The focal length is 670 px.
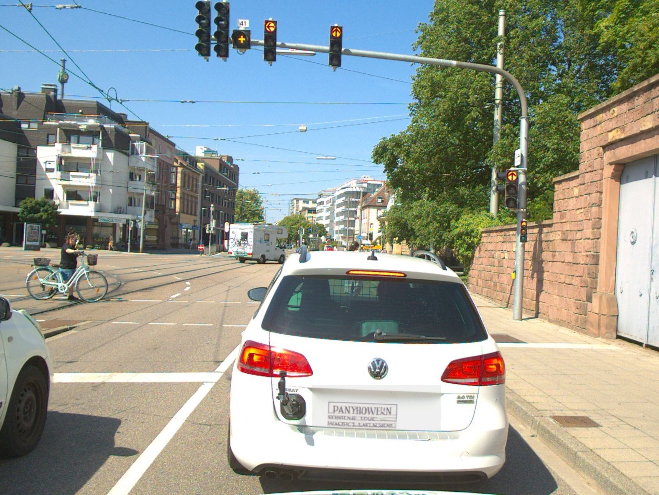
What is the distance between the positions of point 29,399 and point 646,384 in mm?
6071

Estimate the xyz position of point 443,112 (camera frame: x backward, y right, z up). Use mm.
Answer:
(-22894, 3947, 4441)

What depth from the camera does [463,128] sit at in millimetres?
23836

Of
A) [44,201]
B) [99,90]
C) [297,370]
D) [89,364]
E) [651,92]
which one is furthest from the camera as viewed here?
[44,201]

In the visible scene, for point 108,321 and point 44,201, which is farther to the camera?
point 44,201

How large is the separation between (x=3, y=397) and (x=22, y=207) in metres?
67.0

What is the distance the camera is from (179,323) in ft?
40.0

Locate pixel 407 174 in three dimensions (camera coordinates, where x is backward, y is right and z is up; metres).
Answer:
(-27.76, 3.29, 2.91)

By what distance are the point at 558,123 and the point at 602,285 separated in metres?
9.20

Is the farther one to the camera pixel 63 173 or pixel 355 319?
pixel 63 173

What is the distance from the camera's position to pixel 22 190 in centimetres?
7064

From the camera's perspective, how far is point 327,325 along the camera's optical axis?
3.63 meters

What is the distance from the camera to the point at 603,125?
38.4 feet

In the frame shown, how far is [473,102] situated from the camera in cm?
2275

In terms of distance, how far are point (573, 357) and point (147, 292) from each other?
1356cm

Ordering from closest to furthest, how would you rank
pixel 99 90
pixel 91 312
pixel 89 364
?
1. pixel 89 364
2. pixel 91 312
3. pixel 99 90

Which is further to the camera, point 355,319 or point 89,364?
point 89,364

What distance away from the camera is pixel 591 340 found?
11017 mm

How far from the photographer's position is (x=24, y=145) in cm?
7064

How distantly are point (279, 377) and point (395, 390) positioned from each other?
650mm

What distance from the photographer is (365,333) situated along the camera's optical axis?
368cm

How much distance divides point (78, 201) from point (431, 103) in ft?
166

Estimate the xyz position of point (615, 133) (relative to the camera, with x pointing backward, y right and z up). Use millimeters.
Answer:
(-11143, 4855, 1834)
